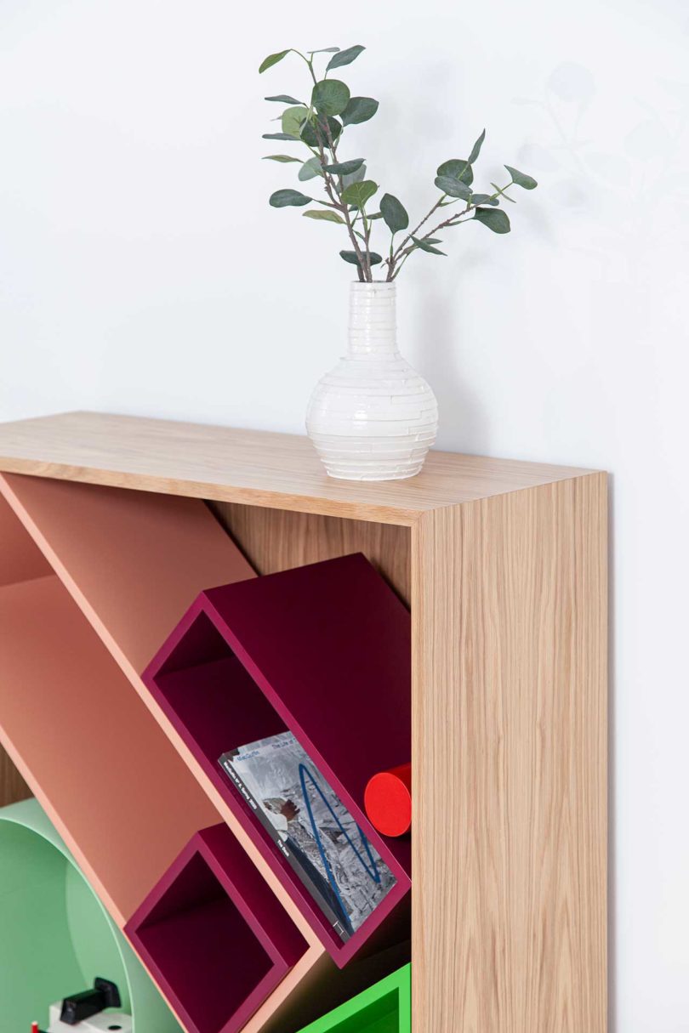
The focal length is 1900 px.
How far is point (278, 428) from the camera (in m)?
2.573
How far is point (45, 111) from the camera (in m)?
2.779
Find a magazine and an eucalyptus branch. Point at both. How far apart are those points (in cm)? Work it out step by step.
Magazine: at (310, 829), depth ~ 224.6 cm
Eucalyptus branch: at (353, 172), depth ~ 213.5 cm
Difference in the image plane ~ 76.1 cm
Depth difference = 224.6 - 213.5 = 11.1 cm
Distance = sqrt(difference in the image plane**2 + depth difference**2) = sqrt(76.1**2 + 11.1**2) = 76.9 cm
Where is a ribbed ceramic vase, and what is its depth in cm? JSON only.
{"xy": [372, 398], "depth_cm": 210.1}
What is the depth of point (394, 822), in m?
2.073
